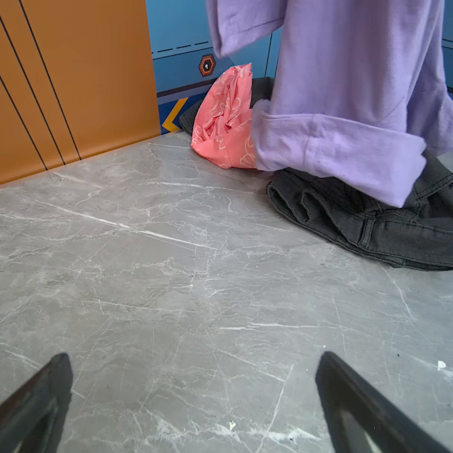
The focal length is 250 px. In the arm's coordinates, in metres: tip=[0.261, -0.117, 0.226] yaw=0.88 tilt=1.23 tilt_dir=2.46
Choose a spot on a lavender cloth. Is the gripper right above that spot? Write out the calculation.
Lavender cloth: at (362, 106)
Spot straight below the gripper: (198, 439)
Error right in the image ≈ 0.198 m
Error up in the image ≈ 0.272 m
Image right, in the arm's axes = (cos(yaw), sin(yaw)) = (cos(0.88), sin(0.88)) = (0.637, 0.771)
Image up, in the arm's axes = (-sin(yaw), cos(yaw)) = (-0.771, 0.637)
Move = error right * image right + error up * image up = 0.198 * (0.637, 0.771) + 0.272 * (-0.771, 0.637) = (-0.084, 0.326) m
New position = tip + move = (0.261, -0.117) + (-0.084, 0.326) = (0.177, 0.209) m
Distance to move = sqrt((-0.084)^2 + 0.326^2) = 0.337 m
Lined up (within 0.02 m)? 0.337 >= 0.02, so no
